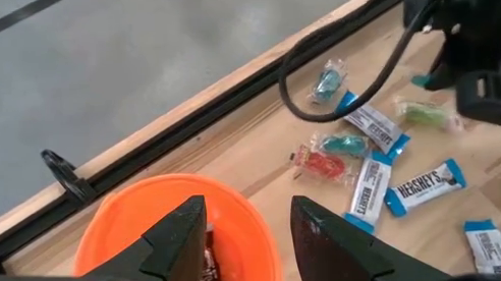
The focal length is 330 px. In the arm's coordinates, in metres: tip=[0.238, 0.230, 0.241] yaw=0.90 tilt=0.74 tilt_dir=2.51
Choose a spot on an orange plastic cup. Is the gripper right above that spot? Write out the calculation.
Orange plastic cup: at (132, 209)
Spot straight below the gripper: (242, 258)
Offset right in the image ~ -0.087 m
Offset up in the image ~ 0.038 m
Image right, in the arm's axes = (cos(yaw), sin(yaw)) = (cos(0.90), sin(0.90)) = (0.622, 0.783)
Image up, in the arm's axes = (-sin(yaw), cos(yaw)) = (-0.783, 0.622)
Move = offset right * image right + offset up * image up = -0.087 * (0.622, 0.783) + 0.038 * (-0.783, 0.622) = (-0.084, -0.044) m
Goal = tip + move = (0.238, 0.230) + (-0.084, -0.044) = (0.154, 0.186) m
Length of the move = sqrt((-0.084)**2 + (-0.044)**2) = 0.095 m
Lined up (within 0.02 m)? 0.095 >= 0.02, so no
